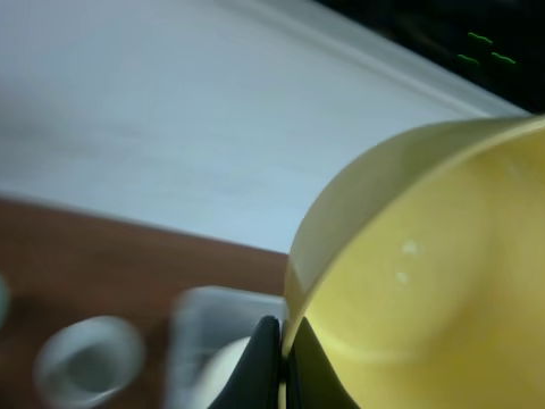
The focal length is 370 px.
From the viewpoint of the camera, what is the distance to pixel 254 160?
0.52m

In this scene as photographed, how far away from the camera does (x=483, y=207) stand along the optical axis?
0.13m

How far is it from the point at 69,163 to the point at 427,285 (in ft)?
1.61

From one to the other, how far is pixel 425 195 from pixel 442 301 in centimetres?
4.7

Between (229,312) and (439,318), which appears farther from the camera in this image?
(229,312)

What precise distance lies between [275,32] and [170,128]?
17.5 cm

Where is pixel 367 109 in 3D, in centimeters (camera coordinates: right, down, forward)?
(12.1, -12.1, 46.5)

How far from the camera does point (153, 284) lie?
21.18 inches

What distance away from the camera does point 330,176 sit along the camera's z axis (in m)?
0.55

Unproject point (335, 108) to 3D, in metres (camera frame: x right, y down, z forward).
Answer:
(0.080, -0.121, 0.461)

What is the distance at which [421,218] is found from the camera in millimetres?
132

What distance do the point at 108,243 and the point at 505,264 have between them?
1.742 feet

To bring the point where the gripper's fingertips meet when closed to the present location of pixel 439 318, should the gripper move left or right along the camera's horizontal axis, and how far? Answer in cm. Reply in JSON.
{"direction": "right", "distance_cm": 6.4}

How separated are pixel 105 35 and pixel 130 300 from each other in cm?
32.9

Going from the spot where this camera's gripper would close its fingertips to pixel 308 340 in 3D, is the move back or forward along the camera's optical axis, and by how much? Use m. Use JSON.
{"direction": "back", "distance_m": 0.018}

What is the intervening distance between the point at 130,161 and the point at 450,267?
1.485 ft

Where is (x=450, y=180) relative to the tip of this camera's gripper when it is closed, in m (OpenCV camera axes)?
(0.059, -0.043, 0.031)

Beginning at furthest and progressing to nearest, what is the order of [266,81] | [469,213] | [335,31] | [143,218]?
[143,218]
[266,81]
[335,31]
[469,213]

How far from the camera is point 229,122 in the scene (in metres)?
0.47

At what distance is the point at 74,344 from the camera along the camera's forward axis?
0.44 m

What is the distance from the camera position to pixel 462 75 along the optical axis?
1.579ft

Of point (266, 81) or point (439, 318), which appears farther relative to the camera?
point (266, 81)

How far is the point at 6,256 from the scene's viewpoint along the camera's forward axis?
0.48m

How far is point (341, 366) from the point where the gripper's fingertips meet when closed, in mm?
53

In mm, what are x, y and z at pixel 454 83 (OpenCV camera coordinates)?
(237, -158, 468)

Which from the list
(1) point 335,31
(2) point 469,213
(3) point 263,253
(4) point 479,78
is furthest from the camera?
(3) point 263,253
